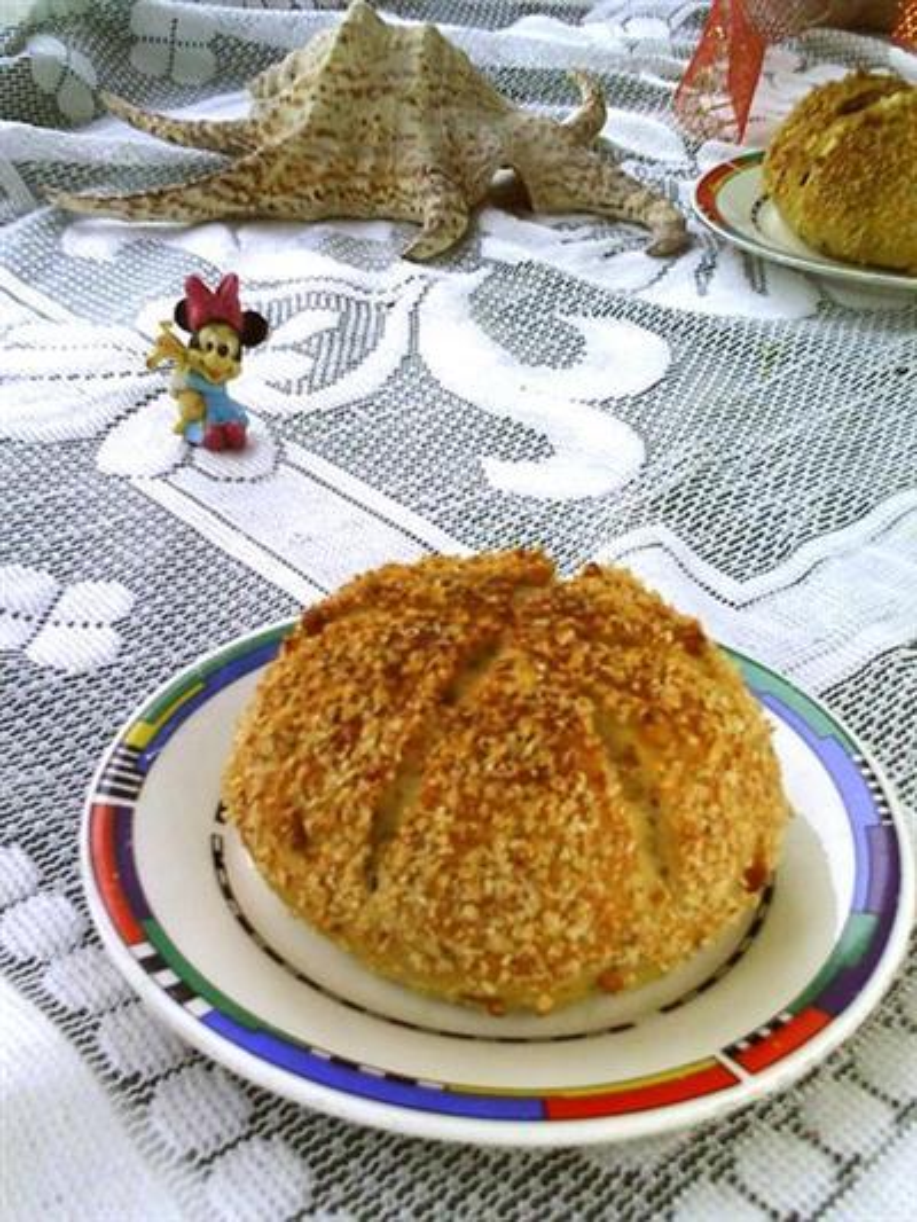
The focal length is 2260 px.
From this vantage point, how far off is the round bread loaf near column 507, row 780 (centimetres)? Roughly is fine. Looking through the camera, the round bread loaf near column 507, row 780 is about 50 centimetres away.
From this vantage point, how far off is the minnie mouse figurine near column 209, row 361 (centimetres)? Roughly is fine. Looking through the camera, the minnie mouse figurine near column 209, row 361 is about 72 centimetres away.
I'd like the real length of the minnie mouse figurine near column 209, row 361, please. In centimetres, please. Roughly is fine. The actual length of the minnie mouse figurine near column 209, row 361 is close to 6 centimetres.
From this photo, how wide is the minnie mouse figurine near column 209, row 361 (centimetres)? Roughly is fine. Edge to edge, the minnie mouse figurine near column 209, row 361 spans 3 centimetres.
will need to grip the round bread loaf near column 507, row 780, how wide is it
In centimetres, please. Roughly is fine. Side to side, the width of the round bread loaf near column 507, row 780 is about 12 centimetres.
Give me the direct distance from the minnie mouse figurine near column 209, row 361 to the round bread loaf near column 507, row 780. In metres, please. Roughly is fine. The 3D distance between the minnie mouse figurine near column 209, row 361 and the round bread loaf near column 507, row 780 comes to 0.27 metres.
